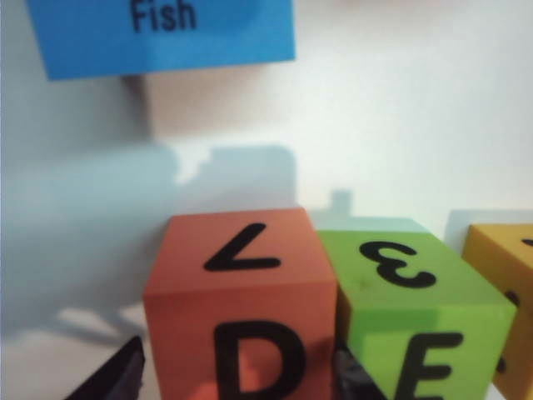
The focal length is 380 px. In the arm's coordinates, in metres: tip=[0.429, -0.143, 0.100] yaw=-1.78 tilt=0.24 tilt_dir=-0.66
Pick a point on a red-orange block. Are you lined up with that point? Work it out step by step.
Red-orange block: at (241, 309)
Going straight down, the gripper lands at: (236, 338)
Error right in the picture ≈ 0.002 m
Error up in the picture ≈ 0.010 m
Picture right, in the arm's axes = (cos(yaw), sin(yaw)) = (cos(-1.78), sin(-1.78)) = (-0.208, -0.978)
Picture up, in the arm's axes = (-sin(yaw), cos(yaw)) = (0.978, -0.208)
Move = error right × picture right + error up × picture up = 0.002 × (-0.208, -0.978) + 0.010 × (0.978, -0.208) = (0.009, -0.004) m
New position = tip + move = (0.429, -0.143) + (0.009, -0.004) = (0.438, -0.147) m
Length of the move = √(0.009² + (-0.004)²) = 0.010 m
Lined up (within 0.02 m)? 0.010 < 0.02, so yes
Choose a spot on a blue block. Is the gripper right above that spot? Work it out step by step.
Blue block: at (162, 33)
Going straight down, the gripper lands at: (236, 338)
Error right in the picture ≈ -0.014 m
Error up in the picture ≈ 0.074 m
Picture right, in the arm's axes = (cos(yaw), sin(yaw)) = (cos(-1.78), sin(-1.78)) = (-0.208, -0.978)
Picture up, in the arm's axes = (-sin(yaw), cos(yaw)) = (0.978, -0.208)
Move = error right × picture right + error up × picture up = -0.014 × (-0.208, -0.978) + 0.074 × (0.978, -0.208) = (0.075, -0.002) m
New position = tip + move = (0.429, -0.143) + (0.075, -0.002) = (0.504, -0.145) m
Length of the move = √(0.075² + (-0.002)²) = 0.075 m
Lined up (within 0.02 m)? 0.075 ≥ 0.02, so no
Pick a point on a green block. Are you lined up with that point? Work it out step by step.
Green block: at (415, 309)
Going straight down, the gripper lands at: (236, 338)
Error right in the picture ≈ 0.050 m
Error up in the picture ≈ 0.005 m
Picture right, in the arm's axes = (cos(yaw), sin(yaw)) = (cos(-1.78), sin(-1.78)) = (-0.208, -0.978)
Picture up, in the arm's axes = (-sin(yaw), cos(yaw)) = (0.978, -0.208)
Move = error right × picture right + error up × picture up = 0.050 × (-0.208, -0.978) + 0.005 × (0.978, -0.208) = (-0.006, -0.050) m
New position = tip + move = (0.429, -0.143) + (-0.006, -0.050) = (0.423, -0.193) m
Length of the move = √((-0.006)² + (-0.050)²) = 0.050 m
Lined up (within 0.02 m)? 0.050 ≥ 0.02, so no
